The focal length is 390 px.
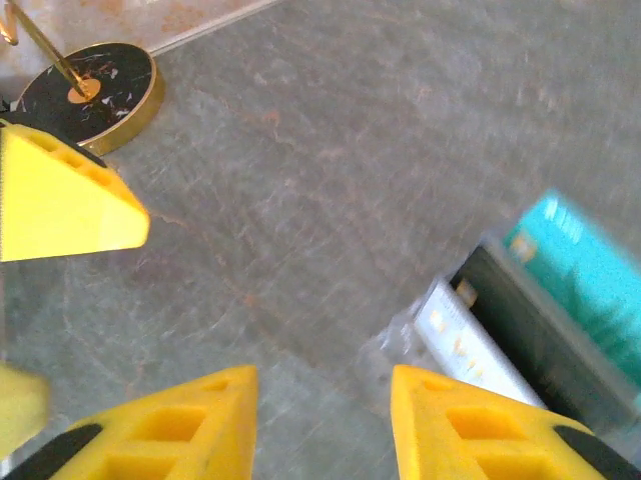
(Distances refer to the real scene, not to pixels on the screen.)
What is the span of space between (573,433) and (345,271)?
22.8cm

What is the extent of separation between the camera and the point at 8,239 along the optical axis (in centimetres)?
15.9

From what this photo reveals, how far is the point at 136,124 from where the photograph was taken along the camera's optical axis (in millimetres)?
384

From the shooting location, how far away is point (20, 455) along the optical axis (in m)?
0.262

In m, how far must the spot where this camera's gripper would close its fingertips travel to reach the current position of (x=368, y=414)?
0.168

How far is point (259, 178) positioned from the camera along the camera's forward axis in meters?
0.340

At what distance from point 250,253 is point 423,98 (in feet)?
0.686

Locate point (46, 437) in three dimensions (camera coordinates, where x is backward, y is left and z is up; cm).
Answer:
(-26.5, 19.0, -13.7)

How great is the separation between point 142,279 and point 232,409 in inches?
10.73

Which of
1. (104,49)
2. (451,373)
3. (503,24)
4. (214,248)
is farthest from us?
(104,49)

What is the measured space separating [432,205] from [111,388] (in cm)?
26.9

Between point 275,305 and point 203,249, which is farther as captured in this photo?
point 203,249

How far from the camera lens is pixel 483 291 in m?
0.179

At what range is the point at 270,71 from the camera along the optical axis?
0.405m

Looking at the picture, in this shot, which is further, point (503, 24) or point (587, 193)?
point (503, 24)

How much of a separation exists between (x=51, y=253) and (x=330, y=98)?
0.915 ft

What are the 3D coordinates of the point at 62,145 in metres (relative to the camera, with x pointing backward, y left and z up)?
(-0.164, 0.111, 0.039)

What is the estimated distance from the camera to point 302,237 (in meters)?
0.307

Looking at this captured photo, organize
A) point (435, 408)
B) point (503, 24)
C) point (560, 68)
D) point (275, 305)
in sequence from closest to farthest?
point (435, 408) < point (275, 305) < point (560, 68) < point (503, 24)

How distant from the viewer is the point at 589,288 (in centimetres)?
15.7

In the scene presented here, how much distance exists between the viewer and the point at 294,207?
32.1 centimetres

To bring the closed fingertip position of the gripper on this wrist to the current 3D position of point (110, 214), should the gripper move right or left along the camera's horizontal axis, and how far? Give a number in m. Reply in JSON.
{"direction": "left", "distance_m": 0.090}

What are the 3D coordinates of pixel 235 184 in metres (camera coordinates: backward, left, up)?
(-0.341, 0.077, 0.046)

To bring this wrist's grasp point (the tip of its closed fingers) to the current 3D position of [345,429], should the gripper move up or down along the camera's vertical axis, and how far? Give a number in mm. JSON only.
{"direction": "down", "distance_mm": 84}

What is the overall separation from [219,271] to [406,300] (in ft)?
0.468

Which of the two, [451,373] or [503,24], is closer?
[451,373]

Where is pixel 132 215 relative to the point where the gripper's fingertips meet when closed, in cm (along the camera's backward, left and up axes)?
(-7.2, 8.2, 4.4)
